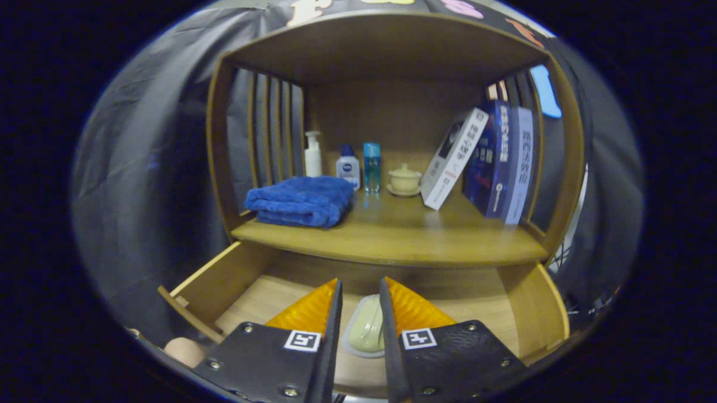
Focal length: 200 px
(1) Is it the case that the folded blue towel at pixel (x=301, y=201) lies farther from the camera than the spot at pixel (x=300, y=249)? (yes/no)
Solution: yes
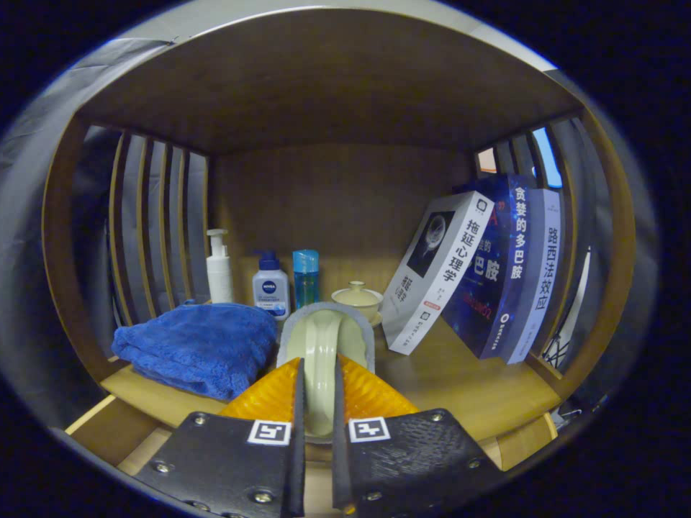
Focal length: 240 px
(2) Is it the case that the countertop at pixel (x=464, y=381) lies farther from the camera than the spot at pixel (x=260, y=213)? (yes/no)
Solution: no
